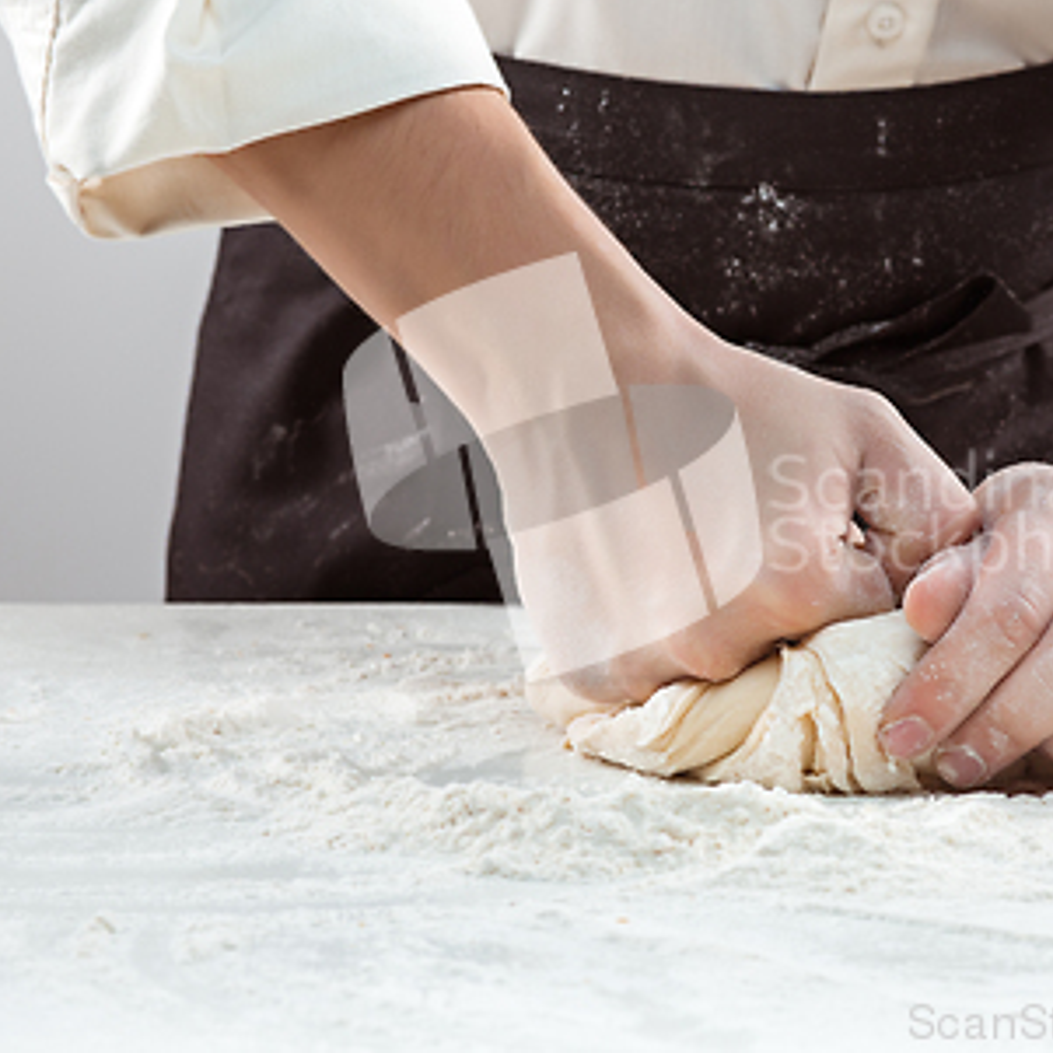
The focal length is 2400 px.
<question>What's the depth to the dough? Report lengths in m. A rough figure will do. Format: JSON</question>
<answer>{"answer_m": 0.76}</answer>
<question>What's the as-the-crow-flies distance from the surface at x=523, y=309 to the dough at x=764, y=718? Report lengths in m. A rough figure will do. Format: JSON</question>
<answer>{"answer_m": 0.15}</answer>
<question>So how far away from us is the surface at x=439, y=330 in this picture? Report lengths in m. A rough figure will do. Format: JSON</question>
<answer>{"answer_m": 0.77}</answer>
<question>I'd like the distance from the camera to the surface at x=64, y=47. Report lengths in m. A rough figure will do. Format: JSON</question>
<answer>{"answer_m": 0.80}</answer>
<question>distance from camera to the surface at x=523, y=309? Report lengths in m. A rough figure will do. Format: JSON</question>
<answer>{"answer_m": 0.75}</answer>
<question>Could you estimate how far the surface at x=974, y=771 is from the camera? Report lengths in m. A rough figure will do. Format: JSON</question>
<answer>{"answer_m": 0.75}</answer>
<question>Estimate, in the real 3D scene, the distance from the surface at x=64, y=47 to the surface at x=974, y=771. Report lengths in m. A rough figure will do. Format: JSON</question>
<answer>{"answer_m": 0.38}</answer>
